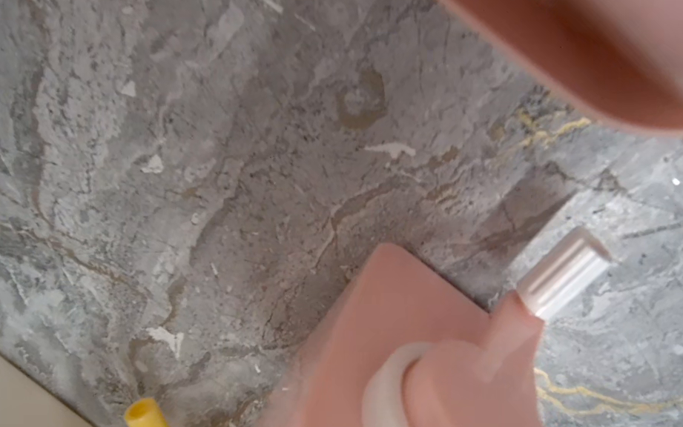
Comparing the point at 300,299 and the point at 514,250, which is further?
the point at 300,299

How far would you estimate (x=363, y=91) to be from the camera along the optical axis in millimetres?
129

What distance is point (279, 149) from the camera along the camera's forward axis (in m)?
0.139

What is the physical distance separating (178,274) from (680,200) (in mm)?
145

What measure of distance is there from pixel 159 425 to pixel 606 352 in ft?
0.475

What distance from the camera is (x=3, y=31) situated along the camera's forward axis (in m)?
0.145

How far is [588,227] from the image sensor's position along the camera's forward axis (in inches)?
4.99

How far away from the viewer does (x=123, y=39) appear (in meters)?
0.138

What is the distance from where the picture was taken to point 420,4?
0.388 ft

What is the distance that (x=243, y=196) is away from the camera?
14.7 centimetres

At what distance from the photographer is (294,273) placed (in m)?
0.154

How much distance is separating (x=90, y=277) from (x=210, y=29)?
9.1cm

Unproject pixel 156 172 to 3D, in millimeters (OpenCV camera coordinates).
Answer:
(-53, -10, 151)

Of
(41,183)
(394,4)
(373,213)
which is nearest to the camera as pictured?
(394,4)

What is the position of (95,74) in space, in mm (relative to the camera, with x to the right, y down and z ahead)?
(-65, -33, 144)

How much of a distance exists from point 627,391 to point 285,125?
12.5cm

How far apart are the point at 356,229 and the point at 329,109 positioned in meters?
0.031

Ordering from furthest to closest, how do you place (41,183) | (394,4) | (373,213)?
(41,183) → (373,213) → (394,4)

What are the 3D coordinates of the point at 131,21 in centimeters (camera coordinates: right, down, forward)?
(-5.2, -4.3, 13.6)

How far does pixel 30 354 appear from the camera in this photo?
19.5cm

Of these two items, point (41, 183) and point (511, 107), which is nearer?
point (511, 107)

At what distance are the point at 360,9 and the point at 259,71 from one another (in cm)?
2.9
